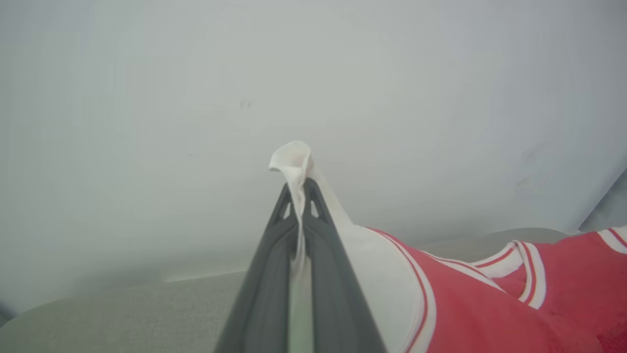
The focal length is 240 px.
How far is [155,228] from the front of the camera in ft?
1.621

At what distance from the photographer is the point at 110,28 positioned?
13.07 inches

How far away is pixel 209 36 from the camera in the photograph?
36.0 centimetres

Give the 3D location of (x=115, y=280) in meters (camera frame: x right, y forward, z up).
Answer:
(-0.461, 0.537, -0.263)

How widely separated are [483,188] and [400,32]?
1.487 ft

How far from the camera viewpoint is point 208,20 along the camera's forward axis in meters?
0.350

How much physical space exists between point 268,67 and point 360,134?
213mm

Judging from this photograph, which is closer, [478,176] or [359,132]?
[359,132]

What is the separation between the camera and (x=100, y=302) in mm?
354

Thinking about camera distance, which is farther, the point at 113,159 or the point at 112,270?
the point at 112,270

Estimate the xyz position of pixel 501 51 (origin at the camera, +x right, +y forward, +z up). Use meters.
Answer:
(0.369, 0.451, 0.229)

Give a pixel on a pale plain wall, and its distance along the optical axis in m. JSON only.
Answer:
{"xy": [147, 98], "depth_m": 0.382}

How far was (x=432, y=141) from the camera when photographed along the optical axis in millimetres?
515

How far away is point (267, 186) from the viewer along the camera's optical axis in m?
0.493

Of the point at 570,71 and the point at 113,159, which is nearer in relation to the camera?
the point at 113,159

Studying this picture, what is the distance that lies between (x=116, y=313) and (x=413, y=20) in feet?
2.178

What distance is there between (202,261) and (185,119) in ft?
1.105

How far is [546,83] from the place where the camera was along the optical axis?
0.500 m
